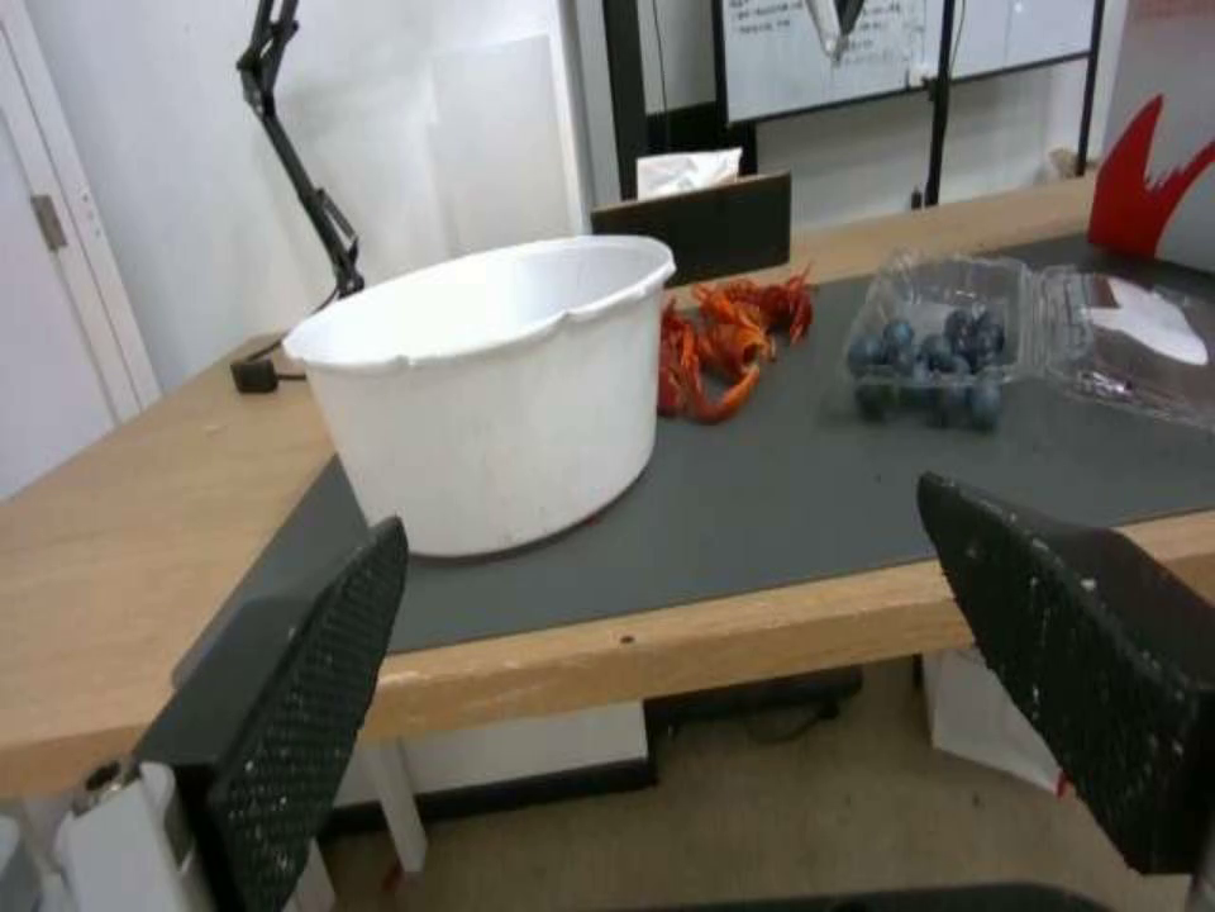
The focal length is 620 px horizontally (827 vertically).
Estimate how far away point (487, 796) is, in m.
1.204
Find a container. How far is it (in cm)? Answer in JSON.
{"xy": [482, 381], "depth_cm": 28.1}
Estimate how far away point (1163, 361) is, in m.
0.330
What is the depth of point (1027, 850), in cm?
99.9
